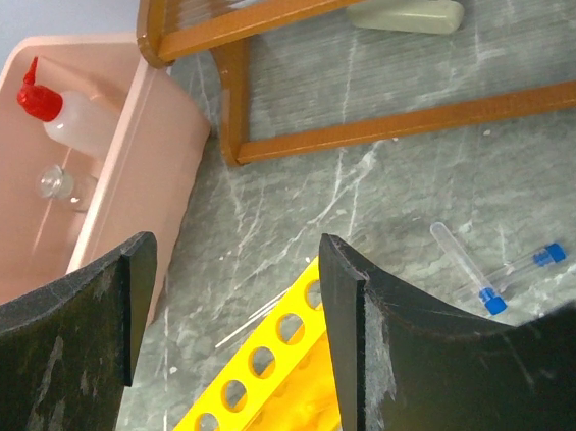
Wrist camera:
Input: lateral offset of the yellow holed rack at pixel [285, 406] from the gripper fingers?
a) left 33 millimetres
b) right 33 millimetres
Output: b)
Input: Tell me which way, left or right, the TCP should go for the pink tub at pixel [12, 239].
a) left
b) right
Output: a)
Input: How far is the pink tub beyond where the jaws currently end, along the gripper axis?
a) 197 millimetres
b) 140 millimetres
Output: a)
Input: How far does the arm still need to advance before the fingertips are even with the yellow holed rack? Give it in millimetres.
Output: 18 millimetres
